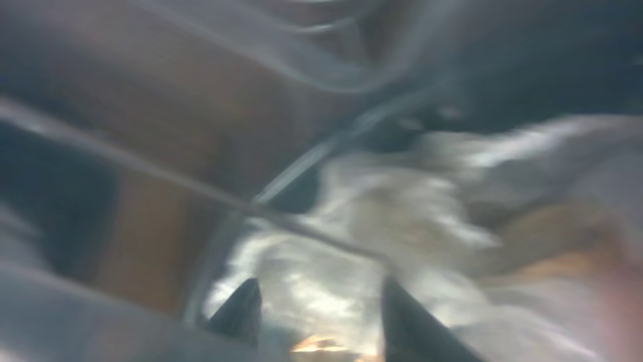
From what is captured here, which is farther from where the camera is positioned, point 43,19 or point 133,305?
point 133,305

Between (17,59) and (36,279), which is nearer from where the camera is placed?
(17,59)

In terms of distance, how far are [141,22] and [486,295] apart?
177mm

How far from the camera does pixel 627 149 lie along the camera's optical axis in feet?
0.400

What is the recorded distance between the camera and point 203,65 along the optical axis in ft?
0.380

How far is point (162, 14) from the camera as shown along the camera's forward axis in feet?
0.356

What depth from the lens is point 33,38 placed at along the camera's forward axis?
113 mm

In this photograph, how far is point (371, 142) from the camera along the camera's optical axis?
0.128 meters

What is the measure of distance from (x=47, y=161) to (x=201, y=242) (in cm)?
7.1

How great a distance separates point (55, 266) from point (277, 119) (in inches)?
5.42

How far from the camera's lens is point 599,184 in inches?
5.09

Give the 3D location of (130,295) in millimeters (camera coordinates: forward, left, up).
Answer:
(167, 99, -59)

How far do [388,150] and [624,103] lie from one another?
0.275 ft

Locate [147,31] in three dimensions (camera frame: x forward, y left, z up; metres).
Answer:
(0.111, 0.060, 0.051)

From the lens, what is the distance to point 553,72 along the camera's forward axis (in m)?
0.113

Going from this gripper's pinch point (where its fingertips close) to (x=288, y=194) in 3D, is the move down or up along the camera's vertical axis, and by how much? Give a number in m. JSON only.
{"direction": "up", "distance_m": 0.028}

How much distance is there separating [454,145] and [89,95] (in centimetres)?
14.0

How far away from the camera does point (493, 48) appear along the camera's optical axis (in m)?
0.112

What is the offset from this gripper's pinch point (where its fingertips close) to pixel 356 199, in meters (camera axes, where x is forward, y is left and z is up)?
(0.040, -0.015, 0.026)

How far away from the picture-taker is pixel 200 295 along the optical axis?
16.1cm

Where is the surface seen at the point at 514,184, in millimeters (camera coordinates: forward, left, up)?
(131, -78, -1)

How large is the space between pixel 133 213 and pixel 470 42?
15.3 centimetres

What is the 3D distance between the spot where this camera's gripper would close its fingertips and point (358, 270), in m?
0.052

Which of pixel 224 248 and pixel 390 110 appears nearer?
pixel 390 110

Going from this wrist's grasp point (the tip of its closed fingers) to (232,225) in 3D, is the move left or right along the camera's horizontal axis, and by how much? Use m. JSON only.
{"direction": "left", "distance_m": 0.039}
